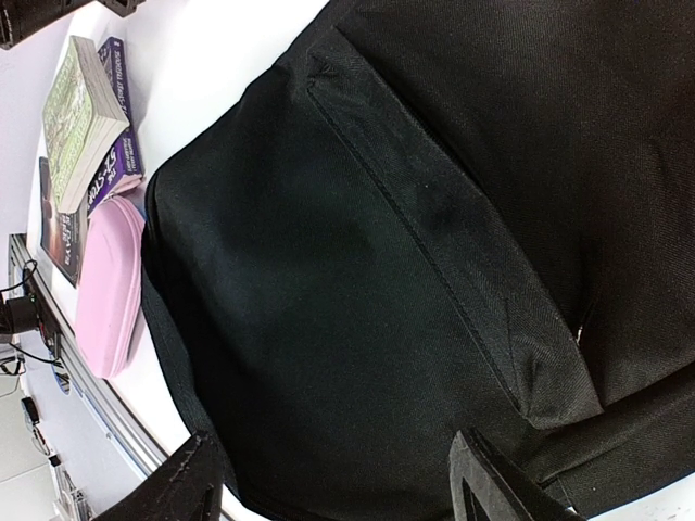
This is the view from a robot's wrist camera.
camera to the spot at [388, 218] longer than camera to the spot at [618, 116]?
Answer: yep
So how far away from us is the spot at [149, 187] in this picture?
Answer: 9 in
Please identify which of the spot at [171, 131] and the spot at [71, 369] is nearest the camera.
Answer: the spot at [171, 131]
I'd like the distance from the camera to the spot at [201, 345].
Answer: 9 in
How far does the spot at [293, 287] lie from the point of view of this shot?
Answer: 8 in
